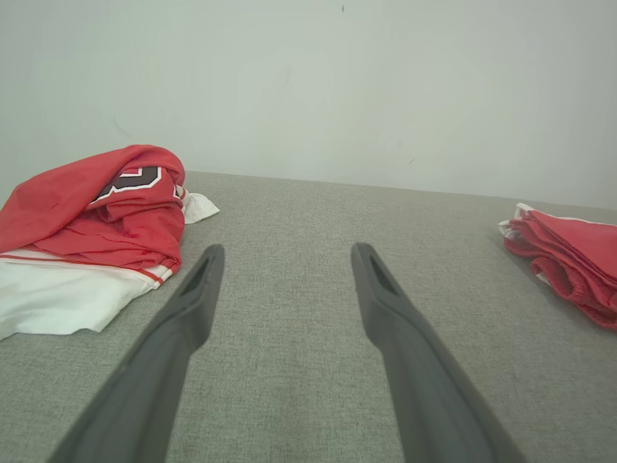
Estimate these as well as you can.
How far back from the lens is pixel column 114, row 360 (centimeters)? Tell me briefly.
Along the camera's viewing axis, pixel column 114, row 360 is 18.8 centimeters out.
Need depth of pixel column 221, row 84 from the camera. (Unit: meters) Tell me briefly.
Pixel column 221, row 84 appears at a camera distance of 0.570 meters.
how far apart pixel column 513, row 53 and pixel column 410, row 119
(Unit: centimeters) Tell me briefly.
distance from pixel column 513, row 53 to pixel column 410, row 119 is roughly 20.6 centimeters
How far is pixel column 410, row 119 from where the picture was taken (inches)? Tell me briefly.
Relative to the camera, pixel column 410, row 119 sits at a depth of 24.7 inches.
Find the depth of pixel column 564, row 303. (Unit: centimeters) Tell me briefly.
Along the camera's viewing axis, pixel column 564, row 303 is 28.6 centimeters out.
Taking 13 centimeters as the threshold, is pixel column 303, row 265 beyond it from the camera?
yes
